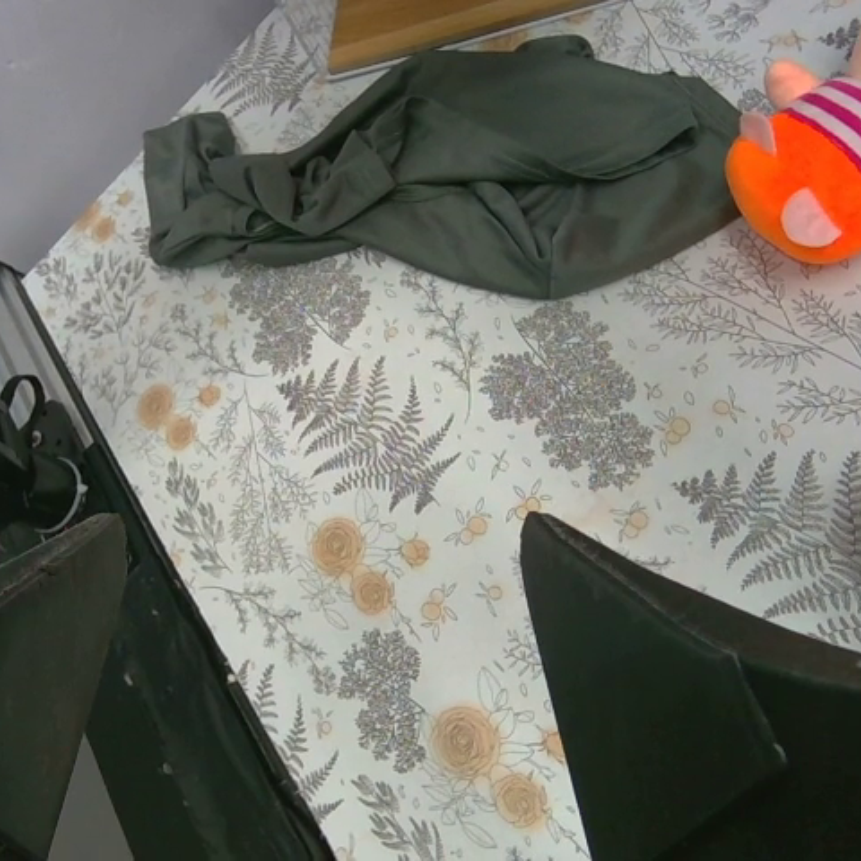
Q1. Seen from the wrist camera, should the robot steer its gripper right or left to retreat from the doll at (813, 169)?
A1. left

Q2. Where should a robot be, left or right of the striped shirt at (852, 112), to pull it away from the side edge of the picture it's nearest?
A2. left

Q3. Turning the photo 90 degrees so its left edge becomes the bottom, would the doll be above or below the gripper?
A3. above

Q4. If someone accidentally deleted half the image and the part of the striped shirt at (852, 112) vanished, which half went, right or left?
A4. right

